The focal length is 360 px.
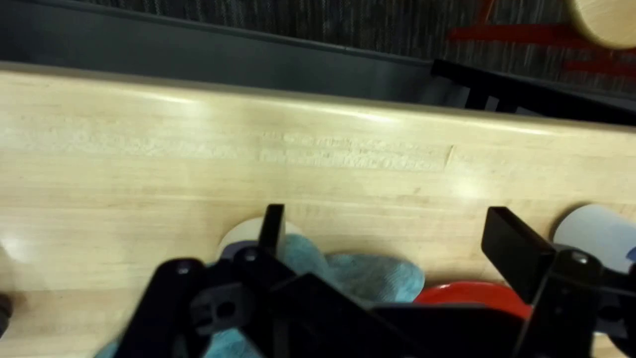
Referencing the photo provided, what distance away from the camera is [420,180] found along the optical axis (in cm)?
34.4

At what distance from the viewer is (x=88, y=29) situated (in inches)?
36.14

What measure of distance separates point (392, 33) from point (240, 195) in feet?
3.083

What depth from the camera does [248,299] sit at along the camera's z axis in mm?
112

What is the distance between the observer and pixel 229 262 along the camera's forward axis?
116mm

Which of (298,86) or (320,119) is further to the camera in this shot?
(298,86)

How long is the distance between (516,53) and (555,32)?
1.485 feet

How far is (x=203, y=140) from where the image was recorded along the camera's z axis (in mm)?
285

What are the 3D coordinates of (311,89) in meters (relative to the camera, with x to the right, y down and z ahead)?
(-0.022, -0.269, 1.093)

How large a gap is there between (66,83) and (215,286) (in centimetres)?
22.1

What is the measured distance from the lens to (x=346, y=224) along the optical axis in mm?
349

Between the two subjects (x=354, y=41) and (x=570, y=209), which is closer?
(x=570, y=209)

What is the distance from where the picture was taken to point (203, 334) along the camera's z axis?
0.110 meters

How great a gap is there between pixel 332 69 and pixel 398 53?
0.708 ft

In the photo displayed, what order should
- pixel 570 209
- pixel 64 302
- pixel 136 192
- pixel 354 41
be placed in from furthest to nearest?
pixel 354 41
pixel 570 209
pixel 64 302
pixel 136 192

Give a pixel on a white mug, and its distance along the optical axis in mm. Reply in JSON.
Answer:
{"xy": [596, 233], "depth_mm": 364}

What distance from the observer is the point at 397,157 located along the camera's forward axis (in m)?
0.327

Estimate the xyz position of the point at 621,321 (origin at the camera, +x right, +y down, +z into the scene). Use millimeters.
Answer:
(93, 44, 112)
